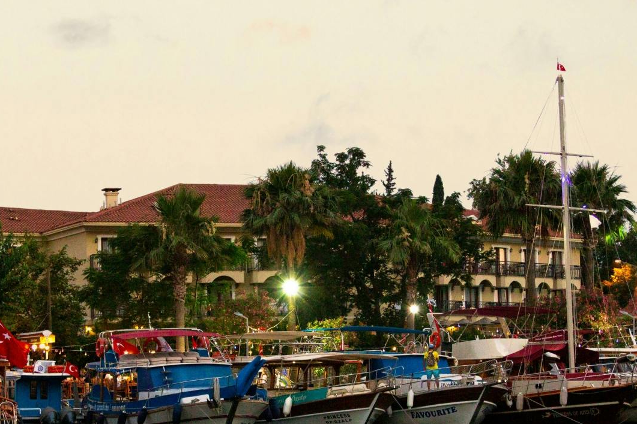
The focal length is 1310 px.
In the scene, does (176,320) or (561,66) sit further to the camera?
(176,320)

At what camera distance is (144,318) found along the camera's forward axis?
75.0 metres

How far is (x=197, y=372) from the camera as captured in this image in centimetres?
4821

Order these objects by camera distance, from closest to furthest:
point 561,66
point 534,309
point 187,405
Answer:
1. point 187,405
2. point 561,66
3. point 534,309

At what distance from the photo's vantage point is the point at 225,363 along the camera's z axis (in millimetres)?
48364

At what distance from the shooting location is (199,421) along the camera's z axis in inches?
1830

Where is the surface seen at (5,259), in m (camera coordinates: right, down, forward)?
(-15.46, 2.37, 64.32)

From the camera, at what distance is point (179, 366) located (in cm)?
4800

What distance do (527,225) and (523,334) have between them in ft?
28.3

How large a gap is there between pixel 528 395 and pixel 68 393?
2072 centimetres

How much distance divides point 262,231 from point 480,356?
64.1 feet

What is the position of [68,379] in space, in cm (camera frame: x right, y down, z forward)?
(-1033, 691, 5363)

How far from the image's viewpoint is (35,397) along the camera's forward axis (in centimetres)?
5114

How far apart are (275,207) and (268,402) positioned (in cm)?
2605

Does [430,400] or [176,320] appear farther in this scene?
[176,320]

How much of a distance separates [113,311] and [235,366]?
24496mm

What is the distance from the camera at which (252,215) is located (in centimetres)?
7514

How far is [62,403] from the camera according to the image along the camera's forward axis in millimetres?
52224

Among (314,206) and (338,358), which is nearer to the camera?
(338,358)

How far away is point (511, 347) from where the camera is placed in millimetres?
58888

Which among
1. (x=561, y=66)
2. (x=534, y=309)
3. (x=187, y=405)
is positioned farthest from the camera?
(x=534, y=309)

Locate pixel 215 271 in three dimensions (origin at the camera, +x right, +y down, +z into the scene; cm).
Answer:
(-611, 355, 7753)

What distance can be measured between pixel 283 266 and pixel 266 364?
23.7 m
